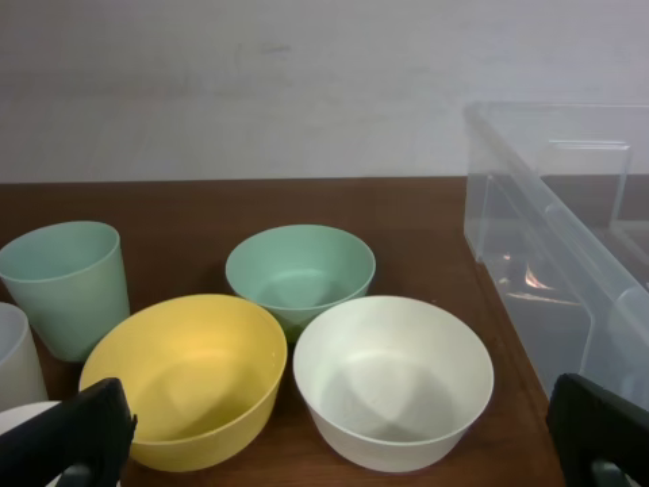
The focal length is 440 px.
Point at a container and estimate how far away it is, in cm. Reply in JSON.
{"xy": [618, 191], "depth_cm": 47.4}
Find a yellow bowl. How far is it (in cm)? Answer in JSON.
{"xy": [195, 352], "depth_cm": 32.2}
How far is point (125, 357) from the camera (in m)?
0.287
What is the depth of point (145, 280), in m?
0.413
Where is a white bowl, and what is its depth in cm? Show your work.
Pixel: (392, 365)
Edge pixels: (331, 444), (445, 311)
Apparent size = √((445 - 331)² + (444 - 311)²) = 175 px
Actual size ≈ 11.6 cm
Depth = focal length · actual size / apparent size = 440 · 11.6 / 175 = 29.2 cm
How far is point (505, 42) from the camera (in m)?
0.545
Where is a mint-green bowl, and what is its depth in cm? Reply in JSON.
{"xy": [303, 265], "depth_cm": 41.6}
